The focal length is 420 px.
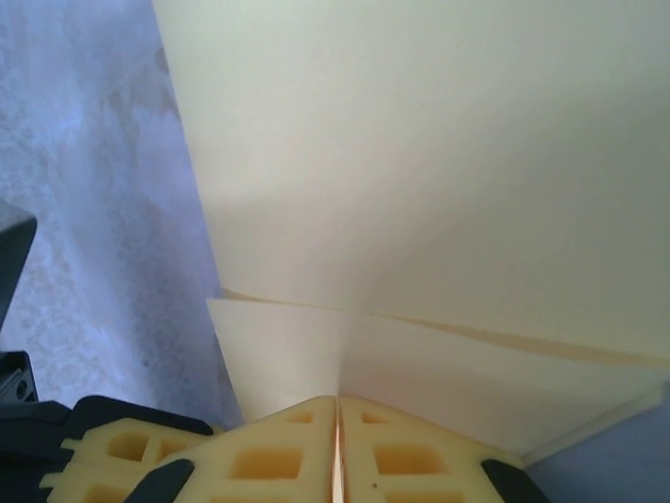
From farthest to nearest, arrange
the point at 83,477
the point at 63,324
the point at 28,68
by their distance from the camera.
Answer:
the point at 63,324, the point at 28,68, the point at 83,477

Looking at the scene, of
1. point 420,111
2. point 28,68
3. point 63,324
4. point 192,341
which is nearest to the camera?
point 420,111

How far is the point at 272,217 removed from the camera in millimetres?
95

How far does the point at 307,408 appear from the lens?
8.2 cm

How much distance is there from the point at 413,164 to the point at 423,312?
0.085 ft

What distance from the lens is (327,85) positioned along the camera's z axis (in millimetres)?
75

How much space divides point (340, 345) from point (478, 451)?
0.116 ft

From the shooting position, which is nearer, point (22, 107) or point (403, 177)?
point (403, 177)

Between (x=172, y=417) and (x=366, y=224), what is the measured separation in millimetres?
87

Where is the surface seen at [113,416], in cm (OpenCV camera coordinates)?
(-6.1, 4.5, 11.4)

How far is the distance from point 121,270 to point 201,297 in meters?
0.058

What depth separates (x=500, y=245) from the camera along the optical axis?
0.201 ft

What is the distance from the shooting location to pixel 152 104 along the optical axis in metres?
0.116

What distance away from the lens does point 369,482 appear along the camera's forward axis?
0.188ft

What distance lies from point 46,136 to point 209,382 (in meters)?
0.137

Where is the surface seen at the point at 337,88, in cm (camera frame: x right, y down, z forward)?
(0.0, -2.9, 7.4)

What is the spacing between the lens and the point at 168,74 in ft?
0.352

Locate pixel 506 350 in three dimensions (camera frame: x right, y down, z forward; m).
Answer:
(0.027, 0.015, 0.065)

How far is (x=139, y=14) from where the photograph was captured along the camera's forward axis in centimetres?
11.0

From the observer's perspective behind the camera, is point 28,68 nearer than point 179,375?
No

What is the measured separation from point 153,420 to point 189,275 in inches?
1.67

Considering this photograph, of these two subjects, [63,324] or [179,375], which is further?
[63,324]

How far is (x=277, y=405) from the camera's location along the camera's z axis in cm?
11.2
